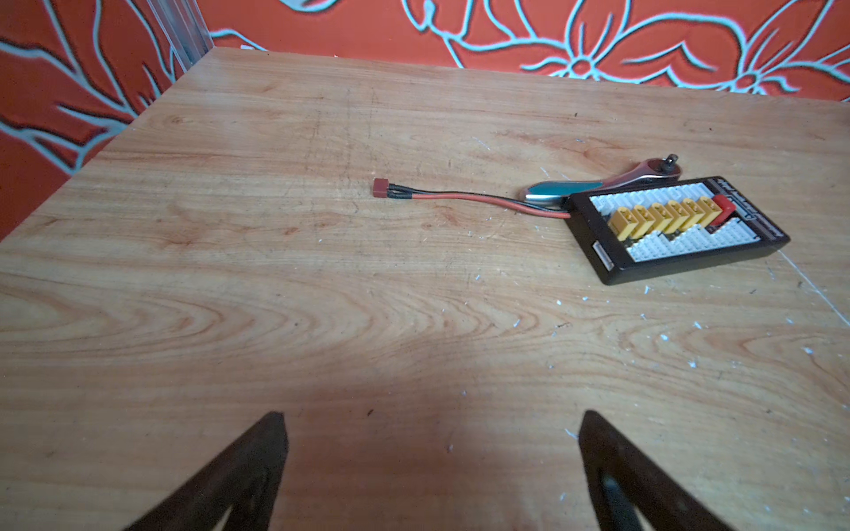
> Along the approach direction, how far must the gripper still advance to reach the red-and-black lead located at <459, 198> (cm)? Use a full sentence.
The red-and-black lead located at <459, 198> lies ahead of the gripper tips, along the gripper axis, by 17.2 centimeters.
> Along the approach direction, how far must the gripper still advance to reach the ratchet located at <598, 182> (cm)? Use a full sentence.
The ratchet located at <598, 182> lies ahead of the gripper tips, along the gripper axis, by 18.8 centimeters.
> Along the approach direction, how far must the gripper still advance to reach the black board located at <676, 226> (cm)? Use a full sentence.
The black board located at <676, 226> lies ahead of the gripper tips, along the gripper axis, by 13.2 centimeters.
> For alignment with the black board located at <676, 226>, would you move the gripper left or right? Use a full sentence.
Relative to the end effector, the black board located at <676, 226> falls on the right.
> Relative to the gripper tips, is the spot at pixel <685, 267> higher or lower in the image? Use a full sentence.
In the image, the spot at pixel <685, 267> appears higher than the gripper tips.
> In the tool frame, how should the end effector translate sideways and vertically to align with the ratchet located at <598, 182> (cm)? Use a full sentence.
It's 14.2 centimeters right and 2.7 centimeters up in the gripper's frame.
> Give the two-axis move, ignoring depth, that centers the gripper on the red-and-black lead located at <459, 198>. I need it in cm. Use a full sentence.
You point straight at the red-and-black lead located at <459, 198> after moving 2.4 centimeters right and 1.9 centimeters up.
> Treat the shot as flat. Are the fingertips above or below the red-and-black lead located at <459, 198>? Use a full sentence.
In the shot, the fingertips are below the red-and-black lead located at <459, 198>.
